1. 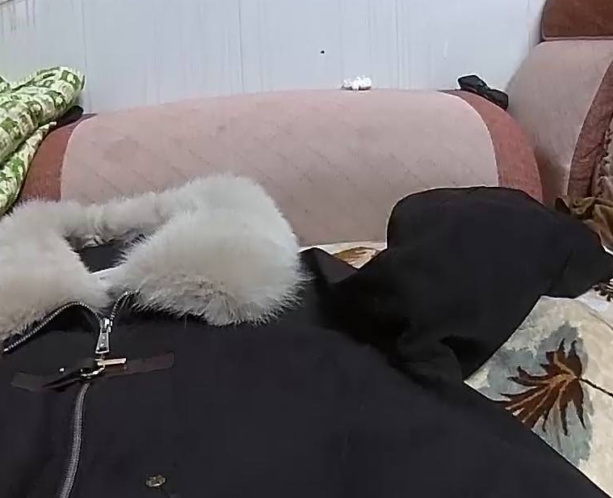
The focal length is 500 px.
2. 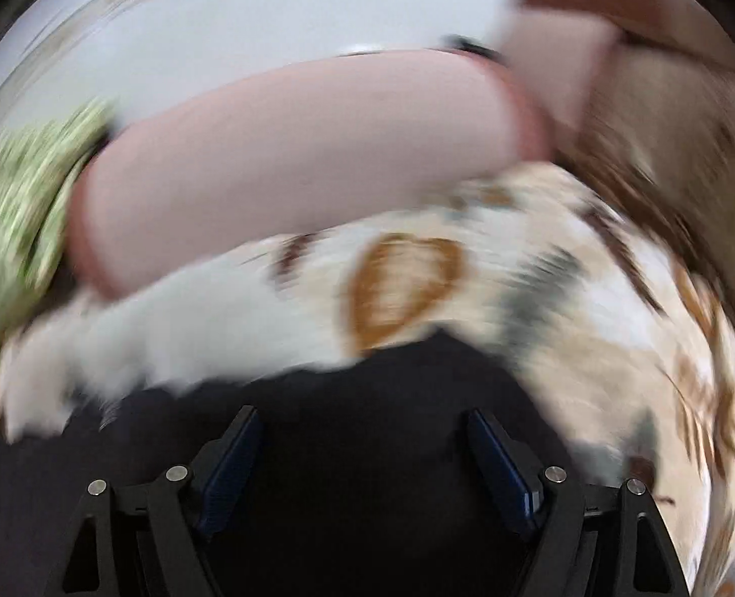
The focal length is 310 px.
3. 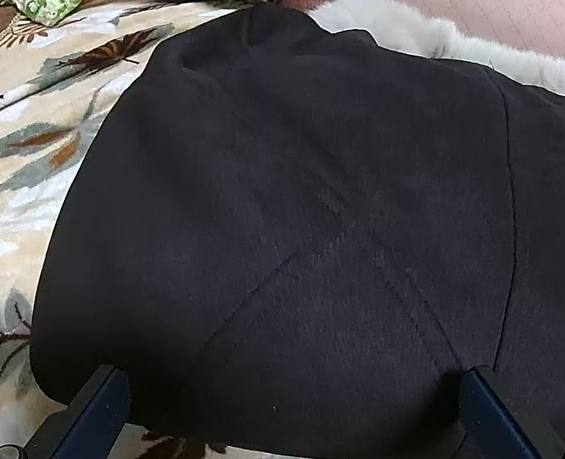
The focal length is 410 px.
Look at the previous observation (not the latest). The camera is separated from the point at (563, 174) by 40.7 centimeters.
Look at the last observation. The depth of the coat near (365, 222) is 13.0 centimeters.
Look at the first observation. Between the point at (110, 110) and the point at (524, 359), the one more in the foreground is the point at (524, 359).
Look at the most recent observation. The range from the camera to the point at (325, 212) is 13.2 centimeters.
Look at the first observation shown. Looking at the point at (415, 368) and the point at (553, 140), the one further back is the point at (553, 140).
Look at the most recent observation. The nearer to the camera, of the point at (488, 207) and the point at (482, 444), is the point at (482, 444).
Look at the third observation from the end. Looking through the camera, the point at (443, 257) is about 32.3 centimeters away.
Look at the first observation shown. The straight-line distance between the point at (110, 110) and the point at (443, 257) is 76.6 centimeters.
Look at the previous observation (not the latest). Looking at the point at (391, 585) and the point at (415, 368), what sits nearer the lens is the point at (391, 585).
